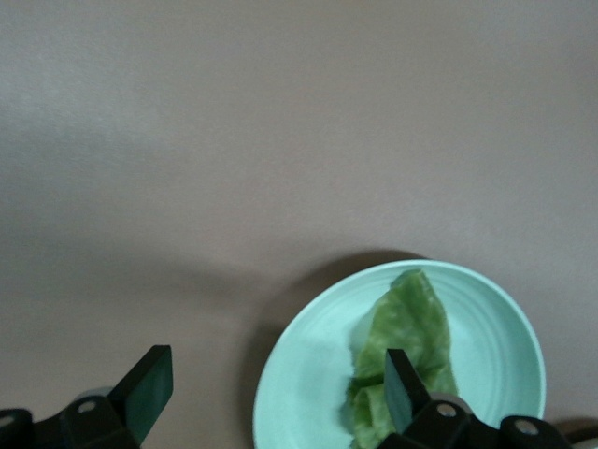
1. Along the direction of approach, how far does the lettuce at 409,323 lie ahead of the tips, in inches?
2.7
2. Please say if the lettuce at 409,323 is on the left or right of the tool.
right
